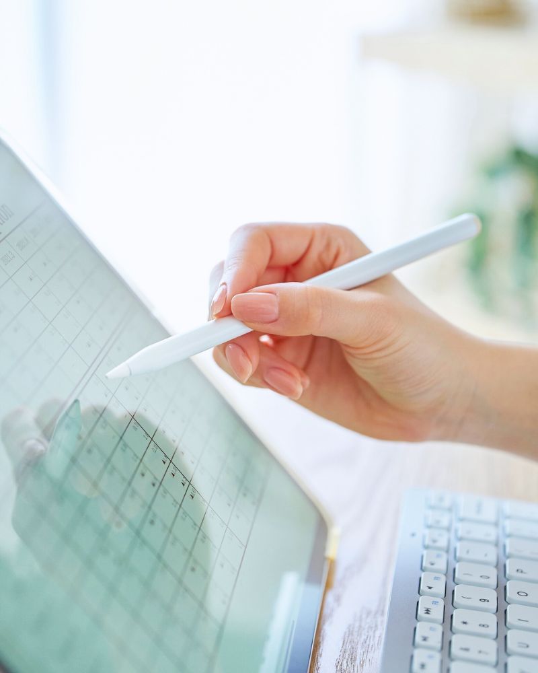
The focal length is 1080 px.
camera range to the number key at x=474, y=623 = 0.35 m
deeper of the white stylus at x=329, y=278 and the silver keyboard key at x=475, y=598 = the white stylus
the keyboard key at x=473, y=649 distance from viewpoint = 0.34 m
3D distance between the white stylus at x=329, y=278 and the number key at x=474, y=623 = 0.14 m
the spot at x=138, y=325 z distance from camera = 0.40 m
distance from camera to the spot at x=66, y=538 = 0.31 m
